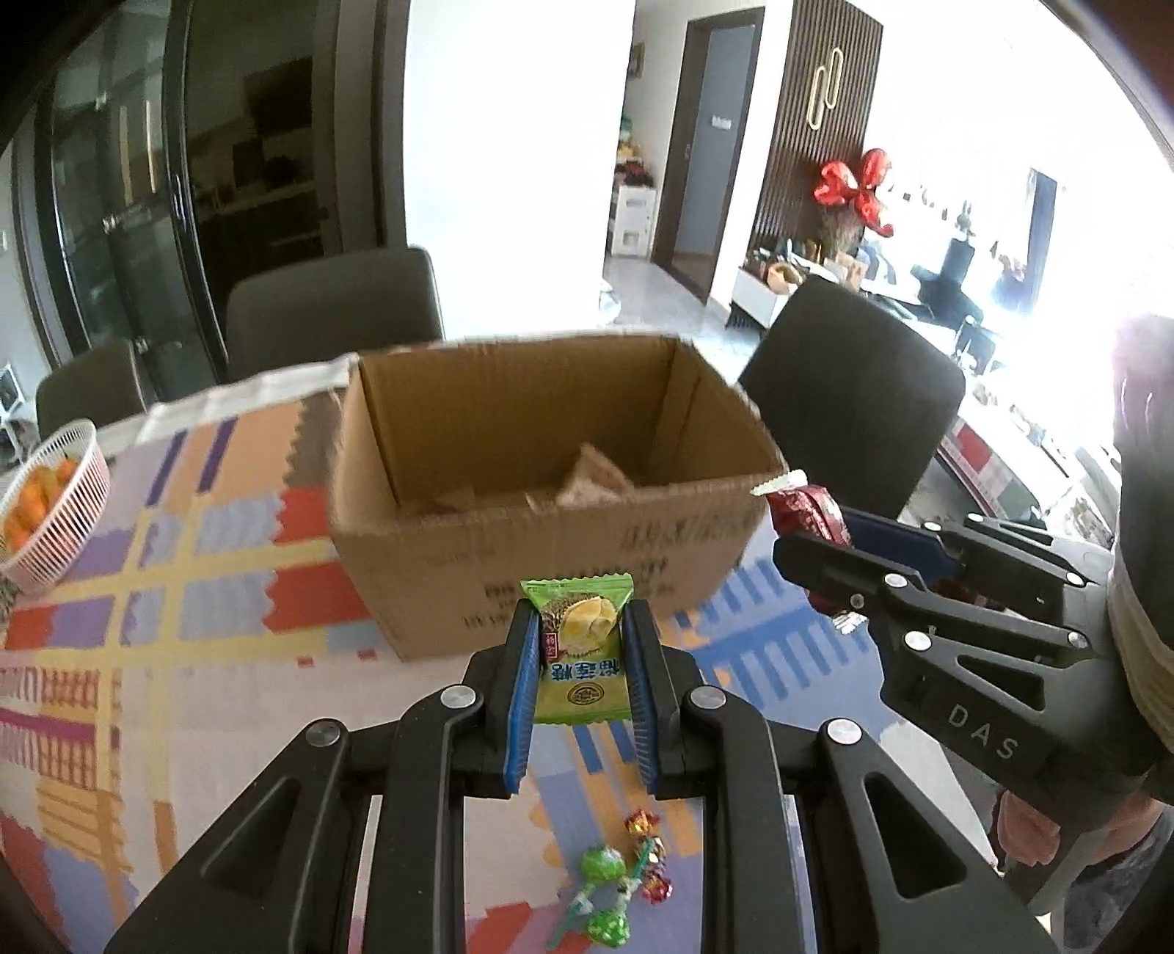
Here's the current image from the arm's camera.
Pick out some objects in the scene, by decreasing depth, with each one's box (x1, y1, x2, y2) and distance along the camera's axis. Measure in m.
- white drawer cabinet: [609, 186, 657, 257], 2.911 m
- red balloon: [814, 161, 858, 207], 1.689 m
- red balloon: [853, 192, 894, 237], 1.665 m
- red balloon: [861, 148, 892, 190], 1.608 m
- dark gray chair: [740, 277, 965, 518], 0.635 m
- dark gray chair: [227, 247, 443, 380], 0.579 m
- cardboard box: [329, 335, 785, 658], 0.342 m
- red gold wrapped candy: [624, 809, 661, 838], 0.215 m
- green wrapped candy: [580, 845, 627, 885], 0.187 m

